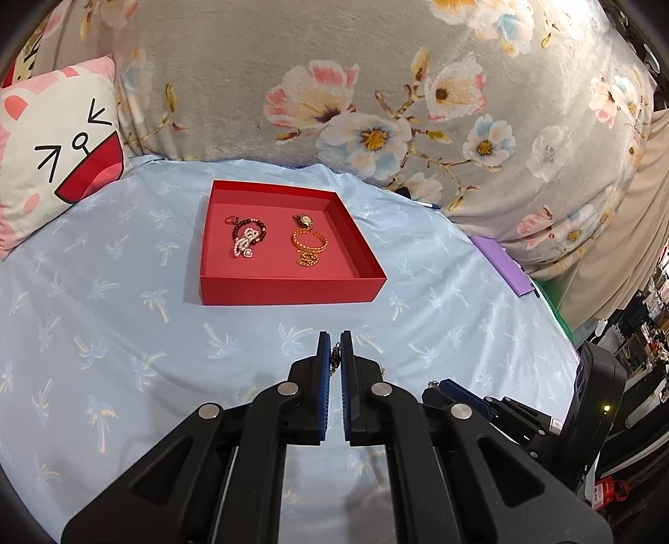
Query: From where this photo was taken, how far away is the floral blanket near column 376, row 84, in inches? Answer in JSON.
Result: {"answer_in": 16.8}
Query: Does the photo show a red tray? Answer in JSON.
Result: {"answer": true}
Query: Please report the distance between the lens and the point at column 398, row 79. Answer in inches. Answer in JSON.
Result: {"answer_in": 16.3}
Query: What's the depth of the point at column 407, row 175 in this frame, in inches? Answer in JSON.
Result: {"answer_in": 25.2}
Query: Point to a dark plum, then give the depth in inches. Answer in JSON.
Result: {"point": null, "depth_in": null}
